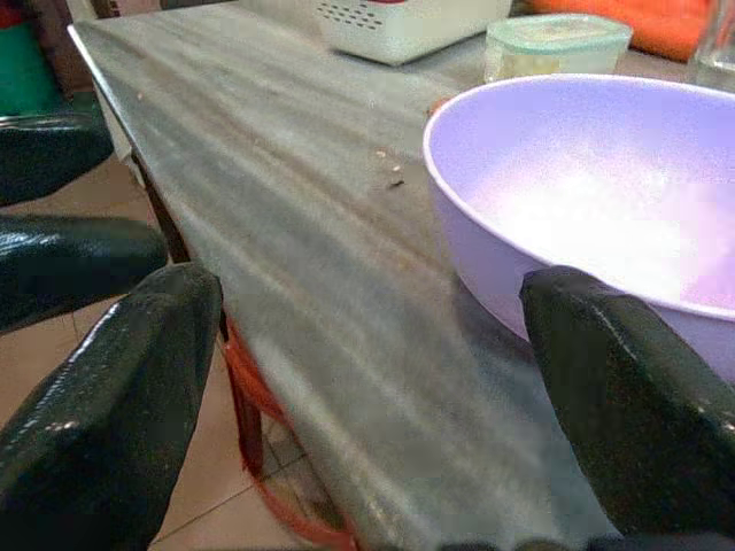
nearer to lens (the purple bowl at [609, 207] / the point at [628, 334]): The point at [628, 334].
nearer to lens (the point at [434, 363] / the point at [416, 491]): The point at [416, 491].
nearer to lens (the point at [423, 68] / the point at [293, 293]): The point at [293, 293].
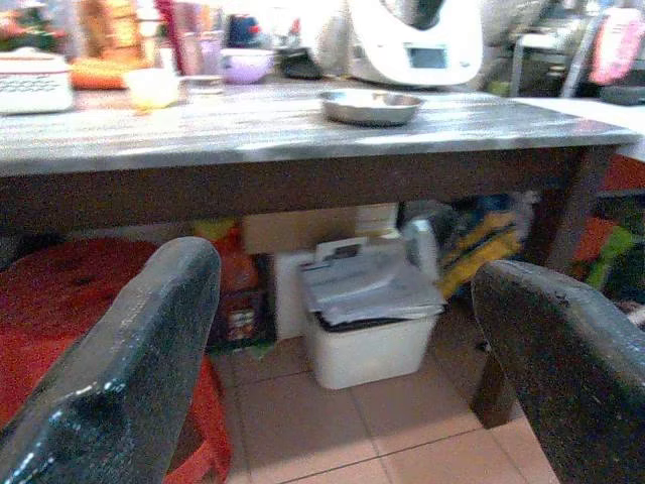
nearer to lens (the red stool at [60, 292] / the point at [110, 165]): The point at [110, 165].
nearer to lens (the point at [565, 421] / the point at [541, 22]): The point at [565, 421].
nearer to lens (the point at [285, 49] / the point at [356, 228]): The point at [285, 49].
